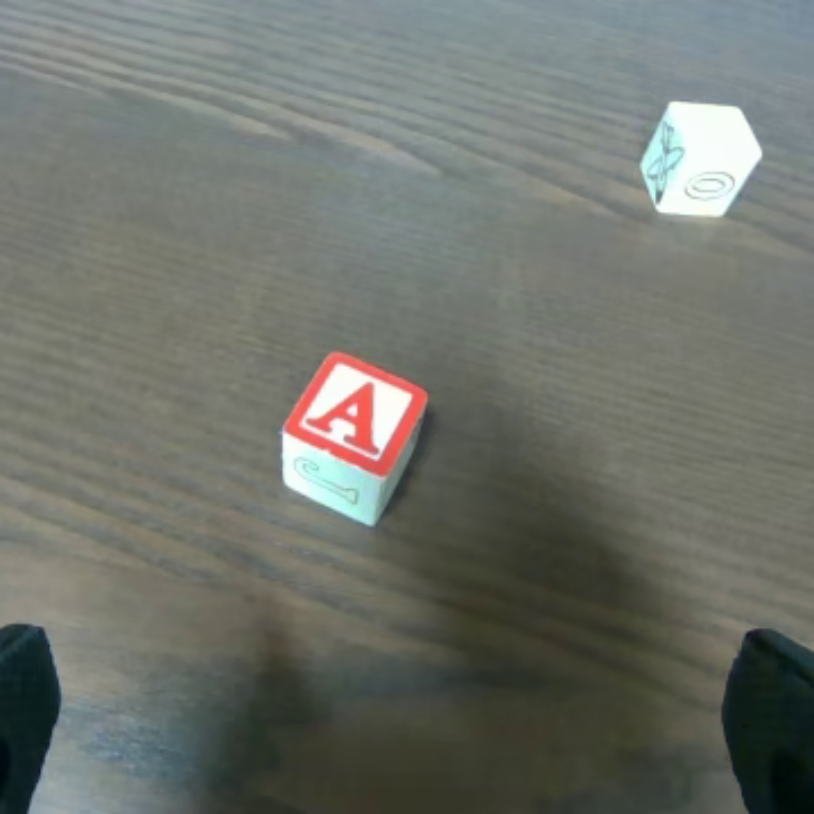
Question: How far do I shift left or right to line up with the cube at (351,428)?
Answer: 8mm to the left to line up with the cube at (351,428).

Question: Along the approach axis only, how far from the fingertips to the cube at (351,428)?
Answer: Approximately 95mm.

